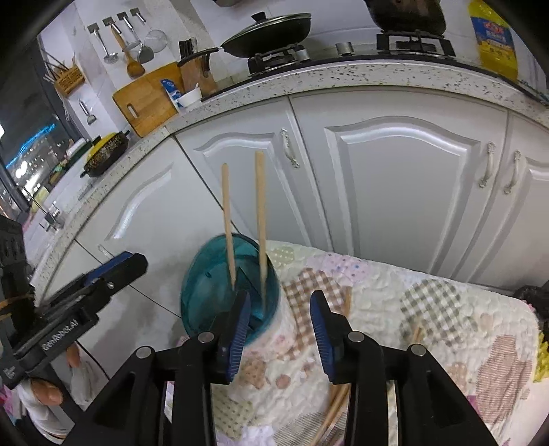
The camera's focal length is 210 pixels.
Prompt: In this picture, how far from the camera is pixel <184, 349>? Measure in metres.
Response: Around 0.068 metres.

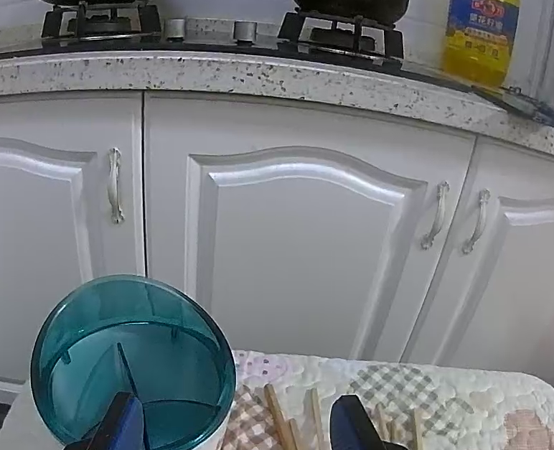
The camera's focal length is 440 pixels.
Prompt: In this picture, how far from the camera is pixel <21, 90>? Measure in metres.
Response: Around 0.473 metres.

